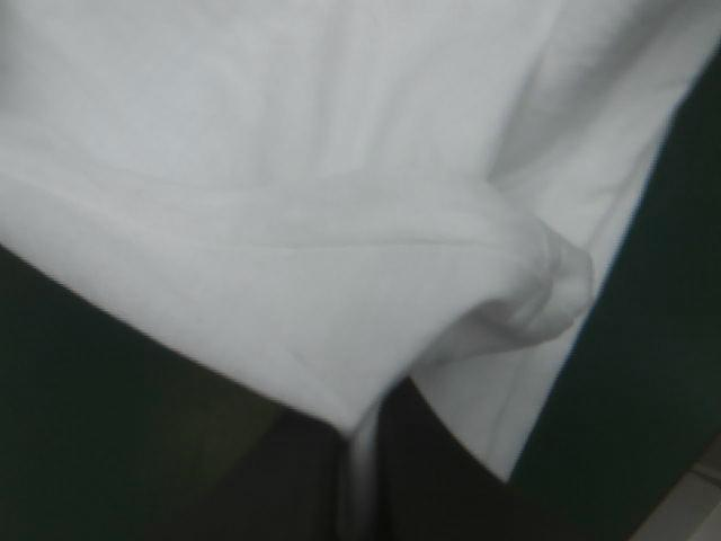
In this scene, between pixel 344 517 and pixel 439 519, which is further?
pixel 344 517

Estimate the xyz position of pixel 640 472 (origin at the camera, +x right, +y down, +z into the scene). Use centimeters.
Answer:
(12.2, 9.9, 24.2)

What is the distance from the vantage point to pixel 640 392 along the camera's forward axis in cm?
23.5

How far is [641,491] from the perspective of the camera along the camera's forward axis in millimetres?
243

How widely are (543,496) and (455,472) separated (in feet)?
0.656

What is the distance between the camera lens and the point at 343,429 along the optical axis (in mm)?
90

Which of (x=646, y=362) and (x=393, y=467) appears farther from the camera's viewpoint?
(x=646, y=362)

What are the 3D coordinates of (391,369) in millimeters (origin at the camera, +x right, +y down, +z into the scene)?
(7, 24, 105)

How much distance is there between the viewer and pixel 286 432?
8.4 centimetres

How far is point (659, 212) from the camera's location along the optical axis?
8.77 inches

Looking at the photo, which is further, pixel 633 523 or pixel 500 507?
pixel 633 523

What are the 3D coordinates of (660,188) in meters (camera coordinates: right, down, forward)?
(0.120, -0.021, 0.222)

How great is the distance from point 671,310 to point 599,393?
0.045 metres

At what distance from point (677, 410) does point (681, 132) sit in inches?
4.55

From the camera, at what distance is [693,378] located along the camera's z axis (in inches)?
9.23

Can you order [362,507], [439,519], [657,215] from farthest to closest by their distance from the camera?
[657,215], [362,507], [439,519]

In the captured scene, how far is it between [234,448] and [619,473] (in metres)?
0.164

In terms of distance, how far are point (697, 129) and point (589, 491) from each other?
0.515ft

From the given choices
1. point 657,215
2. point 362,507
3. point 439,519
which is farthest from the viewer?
point 657,215

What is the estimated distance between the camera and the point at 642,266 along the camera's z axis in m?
0.225

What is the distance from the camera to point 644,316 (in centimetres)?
22.9

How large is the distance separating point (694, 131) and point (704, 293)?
0.065 m

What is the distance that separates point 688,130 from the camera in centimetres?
21.8
